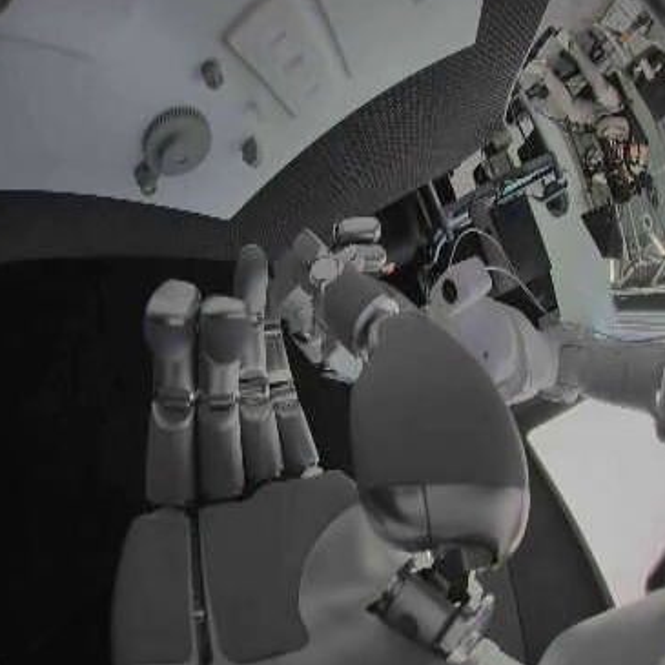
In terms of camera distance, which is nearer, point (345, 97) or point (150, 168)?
point (150, 168)

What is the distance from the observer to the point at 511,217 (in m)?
0.910

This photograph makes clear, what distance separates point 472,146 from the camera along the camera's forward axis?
469 mm

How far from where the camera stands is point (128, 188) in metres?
0.174

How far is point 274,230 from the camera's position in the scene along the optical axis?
46.8 cm

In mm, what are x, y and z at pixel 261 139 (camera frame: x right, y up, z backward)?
(-75, 167, -229)

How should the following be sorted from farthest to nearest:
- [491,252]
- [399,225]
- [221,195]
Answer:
[399,225]
[491,252]
[221,195]

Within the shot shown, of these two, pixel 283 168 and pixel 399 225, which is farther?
pixel 399 225

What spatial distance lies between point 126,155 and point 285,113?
15.5 centimetres

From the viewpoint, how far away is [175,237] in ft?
1.000

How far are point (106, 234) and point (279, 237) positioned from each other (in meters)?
0.354

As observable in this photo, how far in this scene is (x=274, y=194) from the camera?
348 millimetres

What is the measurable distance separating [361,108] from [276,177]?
0.137 meters

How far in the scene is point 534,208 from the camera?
87.9 centimetres

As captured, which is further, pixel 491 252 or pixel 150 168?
pixel 491 252

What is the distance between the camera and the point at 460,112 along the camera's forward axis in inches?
12.61

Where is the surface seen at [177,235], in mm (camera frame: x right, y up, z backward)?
(-222, 112, -302)

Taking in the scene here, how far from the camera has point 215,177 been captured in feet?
0.798

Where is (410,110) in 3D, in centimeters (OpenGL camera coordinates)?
(11.3, 25.0, -28.6)

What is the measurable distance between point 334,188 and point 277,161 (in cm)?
17.2

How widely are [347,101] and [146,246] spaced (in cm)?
30.1

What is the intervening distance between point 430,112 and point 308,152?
199 mm

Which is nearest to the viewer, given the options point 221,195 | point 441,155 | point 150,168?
point 150,168
